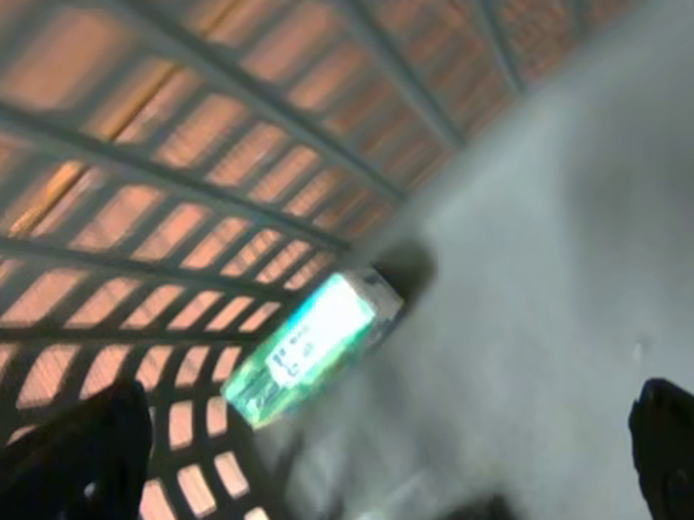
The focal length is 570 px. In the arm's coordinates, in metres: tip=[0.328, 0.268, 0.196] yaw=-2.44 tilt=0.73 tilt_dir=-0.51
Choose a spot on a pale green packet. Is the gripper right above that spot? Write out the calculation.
Pale green packet: at (340, 321)
Spot straight below the gripper: (497, 366)
Offset right in the image ≈ -0.055 m
Offset up in the image ≈ 0.018 m
Image right, in the arm's axes = (cos(yaw), sin(yaw)) = (cos(-2.44), sin(-2.44)) = (-0.764, -0.645)
Image up, in the arm's axes = (-sin(yaw), cos(yaw)) = (0.645, -0.764)
Move = offset right × image right + offset up × image up = -0.055 × (-0.764, -0.645) + 0.018 × (0.645, -0.764) = (0.054, 0.022) m
Target = tip + move = (0.328, 0.268) + (0.054, 0.022) = (0.382, 0.290) m
Length of the move = √(0.054² + 0.022²) = 0.058 m
Lined up (within 0.02 m)? 0.058 ≥ 0.02, so no
